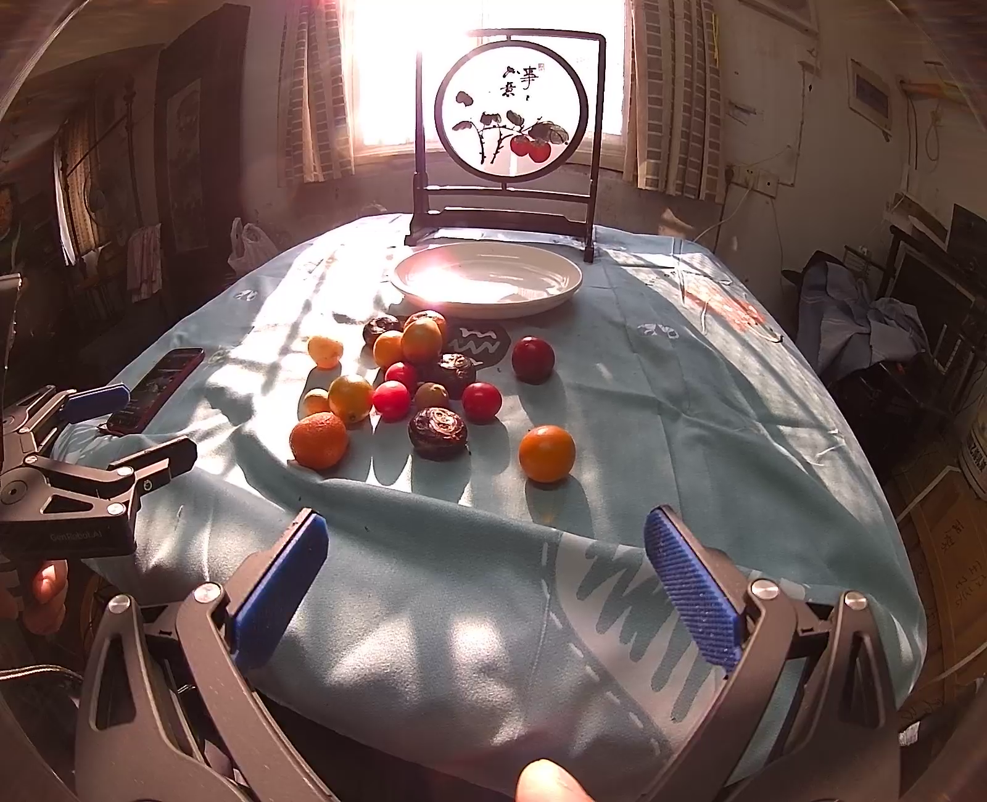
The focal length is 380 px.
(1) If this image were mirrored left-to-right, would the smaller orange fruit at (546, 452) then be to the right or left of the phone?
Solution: Left.
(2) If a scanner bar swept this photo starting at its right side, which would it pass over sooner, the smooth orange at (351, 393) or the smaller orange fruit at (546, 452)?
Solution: The smaller orange fruit.
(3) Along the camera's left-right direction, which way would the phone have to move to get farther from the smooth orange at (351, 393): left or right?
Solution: Left.
